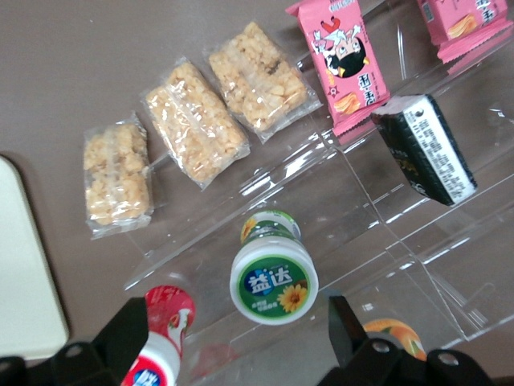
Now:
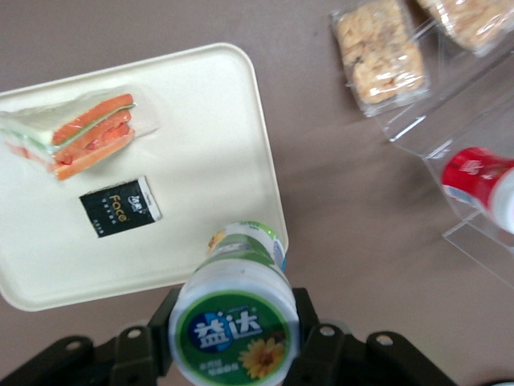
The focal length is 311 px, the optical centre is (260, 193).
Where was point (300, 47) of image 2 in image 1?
[66, 158]
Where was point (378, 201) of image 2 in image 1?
hidden
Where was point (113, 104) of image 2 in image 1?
out of view
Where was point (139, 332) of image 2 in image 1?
on the gripper
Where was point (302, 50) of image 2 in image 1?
[68, 160]
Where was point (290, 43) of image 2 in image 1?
[56, 153]
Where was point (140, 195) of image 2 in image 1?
out of view
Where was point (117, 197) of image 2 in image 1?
out of view
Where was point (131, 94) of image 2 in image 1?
out of view
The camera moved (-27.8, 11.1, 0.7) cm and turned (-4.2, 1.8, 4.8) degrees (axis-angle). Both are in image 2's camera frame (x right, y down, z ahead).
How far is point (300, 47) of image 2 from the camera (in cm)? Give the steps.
Match in image 1: (66, 158)
Lens distortion: small
Corrected for the turn = (66, 158) rotated by (4.2, -1.8, -4.8) degrees = (47, 151)
Shift in x = 47 - 300 = -253 px
Pixels from centre = 47 - 260 = -213 px
Depth = (focal length * move right - pixels from centre * move ahead) / shift = (311 * (-27.8) - (-213) * 0.7) / (-253) = (-8645.8 - (-149.1)) / (-253) = -8496.7 / (-253) = 33.6 cm
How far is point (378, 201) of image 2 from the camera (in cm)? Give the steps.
Match in image 1: hidden, so can't triangulate
Estimated depth ~ 38.6 cm
